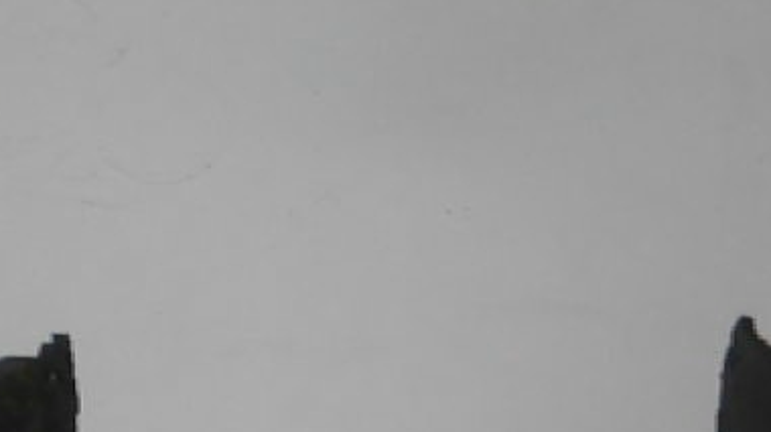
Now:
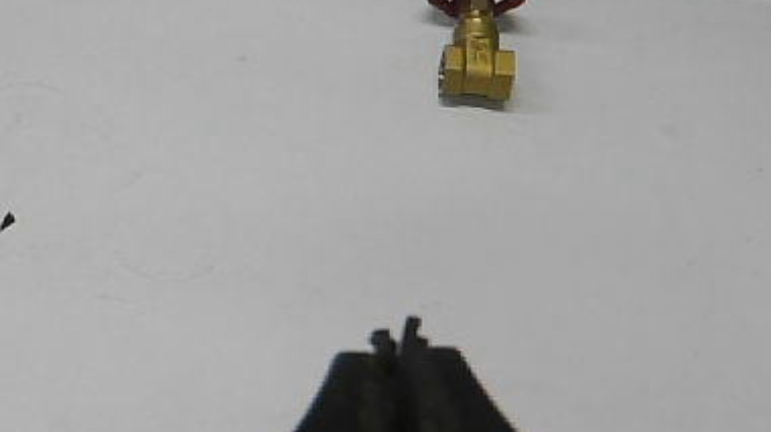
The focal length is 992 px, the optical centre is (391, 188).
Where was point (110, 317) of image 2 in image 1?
[95, 227]
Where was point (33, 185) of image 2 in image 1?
[3, 65]
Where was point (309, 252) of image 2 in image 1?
[321, 147]
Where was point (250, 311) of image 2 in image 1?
[253, 219]
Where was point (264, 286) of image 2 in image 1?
[269, 190]
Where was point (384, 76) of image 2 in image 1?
out of view
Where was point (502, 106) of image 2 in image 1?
out of view
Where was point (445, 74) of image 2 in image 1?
out of view
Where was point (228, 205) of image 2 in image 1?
[227, 89]
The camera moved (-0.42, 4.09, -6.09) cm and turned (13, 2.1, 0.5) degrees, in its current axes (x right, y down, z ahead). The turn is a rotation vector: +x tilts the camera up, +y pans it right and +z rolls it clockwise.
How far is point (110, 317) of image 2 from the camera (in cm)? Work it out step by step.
Same point in image 1: (95, 227)
Lens distortion: small
Corrected for the turn = (95, 227) rotated by (-13, -2.1, -0.5) degrees = (45, 463)
Disparity in y = 463 - 317 = 146 px
Pixels from centre = 463 - 188 = 275 px
Depth = (focal length * move down - pixels from centre * move ahead) / disparity = (992 * 4.09 - 275 * (-6.09)) / 146 = (4057.28 - (-1674.75)) / 146 = 5732.03 / 146 = 39.3 cm
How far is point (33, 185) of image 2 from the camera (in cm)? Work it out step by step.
Same point in image 1: (3, 65)
Lens distortion: small
Corrected for the turn = (3, 65) rotated by (-13, -2.1, -0.5) degrees = (-39, 295)
Disparity in y = 295 - 185 = 110 px
Pixels from centre = 295 - 188 = 107 px
Depth = (focal length * move down - pixels from centre * move ahead) / disparity = (992 * 4.09 - 107 * (-6.09)) / 110 = (4057.28 - (-651.63)) / 110 = 4708.91 / 110 = 42.8 cm
